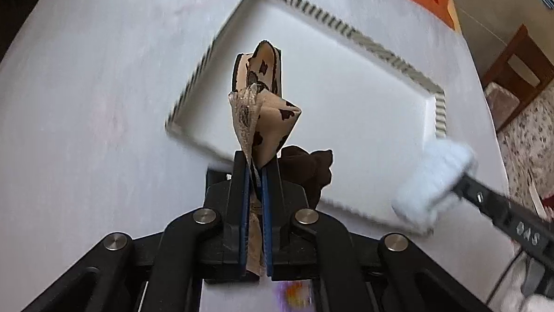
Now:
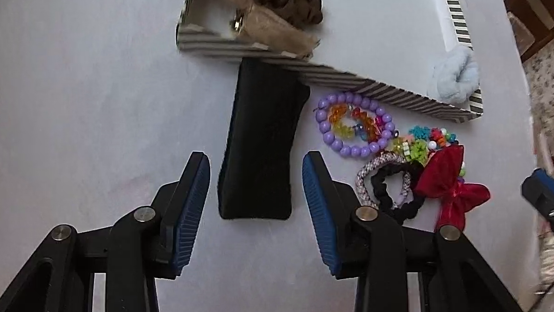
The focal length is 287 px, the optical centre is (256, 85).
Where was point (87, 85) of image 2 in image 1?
hidden
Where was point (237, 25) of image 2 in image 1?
hidden
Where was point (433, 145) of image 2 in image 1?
hidden
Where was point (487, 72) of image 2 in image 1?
hidden
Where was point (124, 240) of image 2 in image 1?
on the gripper
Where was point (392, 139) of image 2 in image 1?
hidden
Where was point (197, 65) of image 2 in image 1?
hidden
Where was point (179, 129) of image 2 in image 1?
out of view
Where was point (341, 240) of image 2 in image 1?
on the gripper
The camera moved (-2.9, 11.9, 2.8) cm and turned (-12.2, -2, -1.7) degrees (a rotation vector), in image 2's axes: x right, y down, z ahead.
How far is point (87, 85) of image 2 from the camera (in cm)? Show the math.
In image 1: hidden, so can't triangulate
Estimated depth ≈ 17.9 cm
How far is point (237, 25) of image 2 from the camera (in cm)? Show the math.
In image 1: hidden, so can't triangulate
Estimated depth ≈ 21.6 cm
